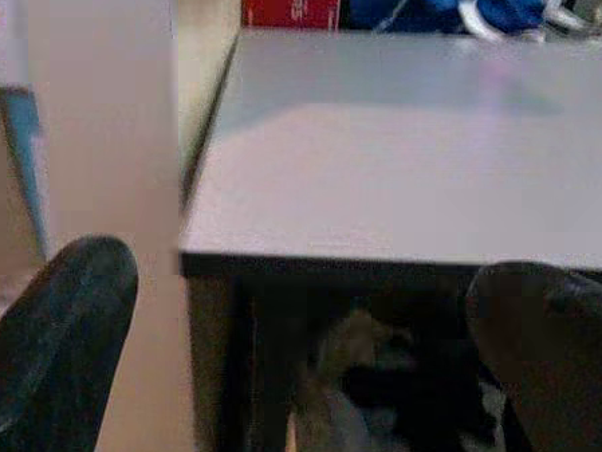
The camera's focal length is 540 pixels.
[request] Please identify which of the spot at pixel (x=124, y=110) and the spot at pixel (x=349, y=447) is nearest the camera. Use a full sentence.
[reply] Comparing how far the spot at pixel (x=124, y=110) and the spot at pixel (x=349, y=447) are from the camera, the nearer is the spot at pixel (x=124, y=110).
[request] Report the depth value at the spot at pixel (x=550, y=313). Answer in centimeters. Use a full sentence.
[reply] Measured from the camera, the spot at pixel (x=550, y=313) is 8.4 cm away.
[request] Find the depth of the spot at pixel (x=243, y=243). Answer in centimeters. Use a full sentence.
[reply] Seen from the camera, the spot at pixel (x=243, y=243) lies at a depth of 27.5 cm.
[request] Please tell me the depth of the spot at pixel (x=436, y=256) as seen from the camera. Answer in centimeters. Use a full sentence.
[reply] The depth of the spot at pixel (x=436, y=256) is 27.6 cm.
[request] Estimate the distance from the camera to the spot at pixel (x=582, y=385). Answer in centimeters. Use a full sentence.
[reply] In this image, the depth of the spot at pixel (x=582, y=385) is roughly 7.7 cm.
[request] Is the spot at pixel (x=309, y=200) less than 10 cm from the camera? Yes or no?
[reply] No
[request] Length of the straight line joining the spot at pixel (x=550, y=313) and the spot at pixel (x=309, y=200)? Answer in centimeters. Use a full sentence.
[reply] The actual distance between the spot at pixel (x=550, y=313) and the spot at pixel (x=309, y=200) is close to 24.1 cm.
